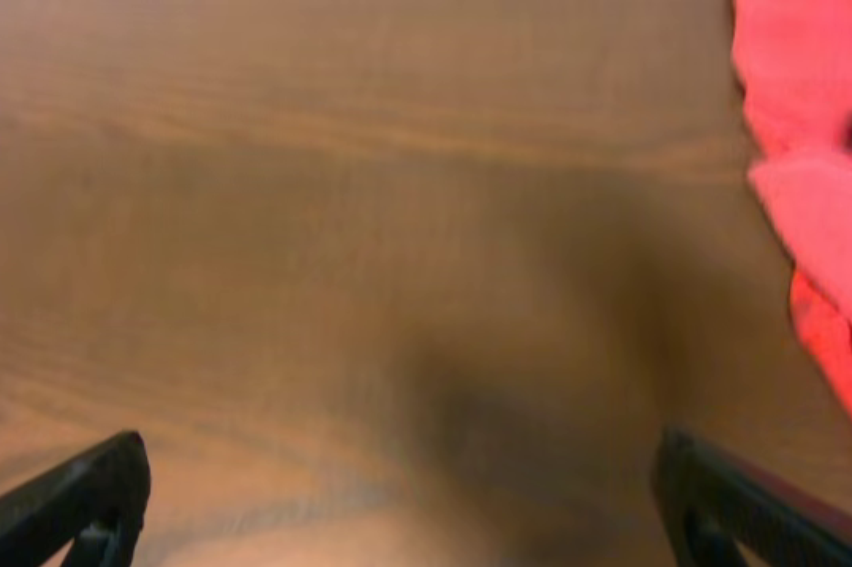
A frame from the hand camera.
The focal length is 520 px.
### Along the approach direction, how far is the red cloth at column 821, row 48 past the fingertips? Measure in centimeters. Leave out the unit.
24.7

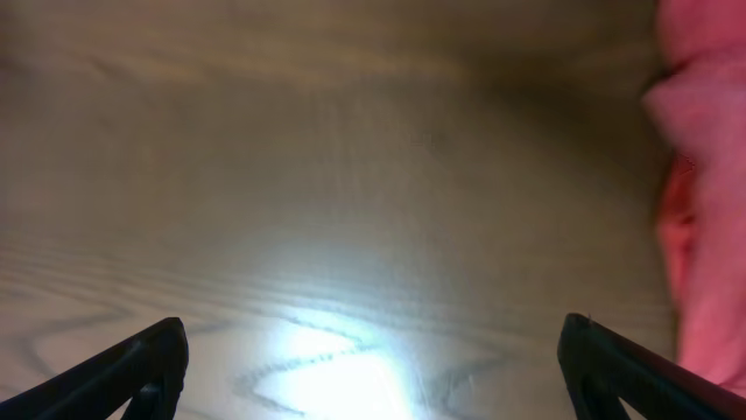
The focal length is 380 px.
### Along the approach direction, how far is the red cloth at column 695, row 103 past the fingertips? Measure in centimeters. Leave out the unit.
15.0

